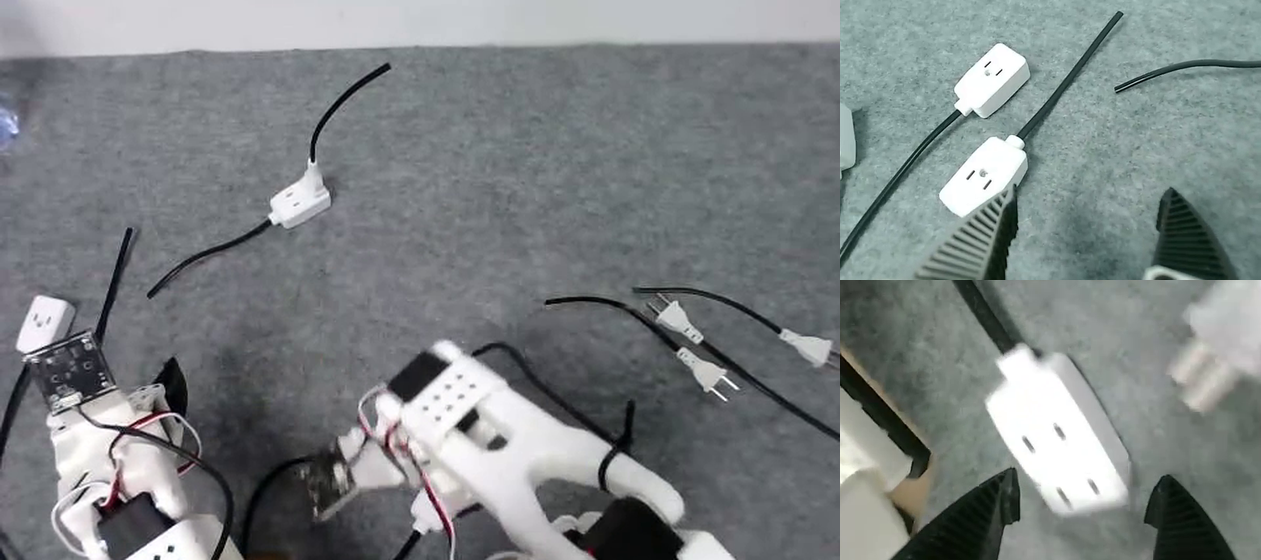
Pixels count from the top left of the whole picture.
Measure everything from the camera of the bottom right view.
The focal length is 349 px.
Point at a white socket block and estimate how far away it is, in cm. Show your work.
Position in the image: (1057, 444)
Opposite edges: (1016, 459), (1102, 406)
Apparent size = sqrt((1102 - 1016)^2 + (459 - 406)^2) = 101 px
Actual size: about 3.7 cm
Depth = focal length * actual size / apparent size = 349 * 3.7 / 101 = 12.8 cm
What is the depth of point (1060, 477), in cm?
12.7
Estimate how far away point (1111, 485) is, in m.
0.12
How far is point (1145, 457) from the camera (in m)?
0.12
